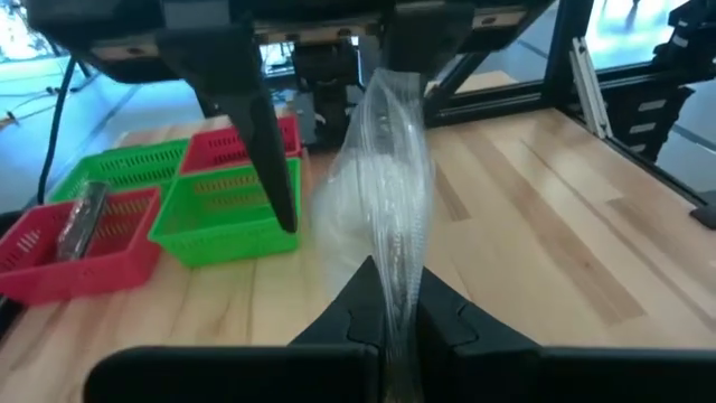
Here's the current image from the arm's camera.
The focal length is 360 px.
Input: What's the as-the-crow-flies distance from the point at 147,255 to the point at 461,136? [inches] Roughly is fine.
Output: approximately 17 in
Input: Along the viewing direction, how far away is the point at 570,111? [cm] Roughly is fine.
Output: approximately 57 cm
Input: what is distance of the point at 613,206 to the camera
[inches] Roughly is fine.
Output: approximately 16 in
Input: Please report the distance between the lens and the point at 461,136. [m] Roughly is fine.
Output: approximately 0.55 m
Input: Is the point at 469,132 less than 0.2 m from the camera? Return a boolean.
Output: false
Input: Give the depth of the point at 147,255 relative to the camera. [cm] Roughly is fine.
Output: approximately 38 cm
